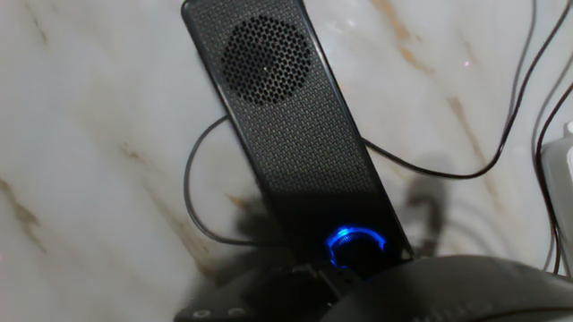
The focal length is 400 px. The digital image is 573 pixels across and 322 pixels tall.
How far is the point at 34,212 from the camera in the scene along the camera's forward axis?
0.865 ft

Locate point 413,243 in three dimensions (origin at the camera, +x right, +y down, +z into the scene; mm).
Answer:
(81, 54, 272)

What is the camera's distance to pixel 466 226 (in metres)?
0.272

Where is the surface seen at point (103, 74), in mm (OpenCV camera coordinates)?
(-121, -56, 260)

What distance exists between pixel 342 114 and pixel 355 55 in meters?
0.070

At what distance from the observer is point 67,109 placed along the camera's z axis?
0.260 meters

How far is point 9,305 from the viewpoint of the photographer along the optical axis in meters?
0.267

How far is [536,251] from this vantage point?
10.79 inches

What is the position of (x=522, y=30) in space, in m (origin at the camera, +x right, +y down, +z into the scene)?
(0.150, -0.086, 0.265)

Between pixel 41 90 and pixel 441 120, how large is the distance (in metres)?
0.259

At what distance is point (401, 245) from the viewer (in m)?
0.214

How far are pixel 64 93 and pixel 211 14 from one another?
0.403 ft

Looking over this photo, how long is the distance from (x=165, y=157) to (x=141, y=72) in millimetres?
56

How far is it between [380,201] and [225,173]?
0.104 metres

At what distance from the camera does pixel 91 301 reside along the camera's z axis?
0.881 feet

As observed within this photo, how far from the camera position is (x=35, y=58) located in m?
0.258

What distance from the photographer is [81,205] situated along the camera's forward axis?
264 mm

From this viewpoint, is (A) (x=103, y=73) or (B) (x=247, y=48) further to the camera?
(A) (x=103, y=73)

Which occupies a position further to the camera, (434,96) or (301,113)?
(434,96)

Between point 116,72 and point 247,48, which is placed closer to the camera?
point 247,48

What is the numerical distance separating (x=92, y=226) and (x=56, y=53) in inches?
4.46
